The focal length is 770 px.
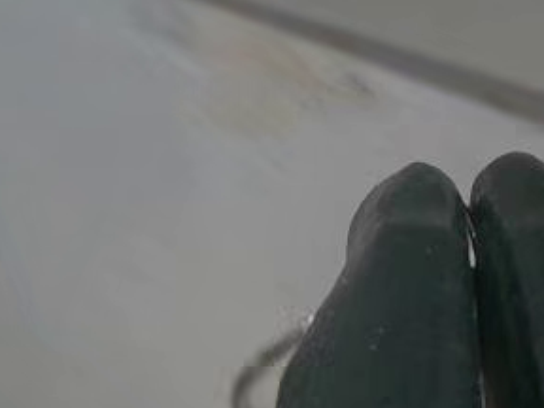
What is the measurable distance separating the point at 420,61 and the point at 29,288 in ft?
0.927

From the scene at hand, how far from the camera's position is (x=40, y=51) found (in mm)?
372

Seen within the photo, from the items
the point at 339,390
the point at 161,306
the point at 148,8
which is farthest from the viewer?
the point at 161,306

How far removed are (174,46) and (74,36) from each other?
58mm

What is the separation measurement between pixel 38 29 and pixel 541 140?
0.778 feet

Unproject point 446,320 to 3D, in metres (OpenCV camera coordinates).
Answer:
(0.015, 0.010, 0.065)

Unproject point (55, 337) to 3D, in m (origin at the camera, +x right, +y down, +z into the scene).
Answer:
(-0.117, 0.072, 0.456)

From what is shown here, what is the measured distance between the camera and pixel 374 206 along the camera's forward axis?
0.297ft

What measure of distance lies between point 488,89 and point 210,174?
0.135m

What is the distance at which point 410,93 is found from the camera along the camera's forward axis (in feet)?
0.873

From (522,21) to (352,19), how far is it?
0.063 metres

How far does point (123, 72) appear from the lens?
0.345 meters

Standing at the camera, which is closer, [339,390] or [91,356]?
[339,390]

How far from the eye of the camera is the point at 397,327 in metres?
0.064

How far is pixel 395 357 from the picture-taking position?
2.43 inches

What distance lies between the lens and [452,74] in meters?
0.253

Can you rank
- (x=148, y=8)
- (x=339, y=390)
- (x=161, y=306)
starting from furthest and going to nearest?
(x=161, y=306) → (x=148, y=8) → (x=339, y=390)

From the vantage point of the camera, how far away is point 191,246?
0.362 metres

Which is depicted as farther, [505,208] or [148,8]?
[148,8]

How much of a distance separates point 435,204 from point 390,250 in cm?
1.2

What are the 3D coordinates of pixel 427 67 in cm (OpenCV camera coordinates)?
(5.3, -4.7, 25.8)

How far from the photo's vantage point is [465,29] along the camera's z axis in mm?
244
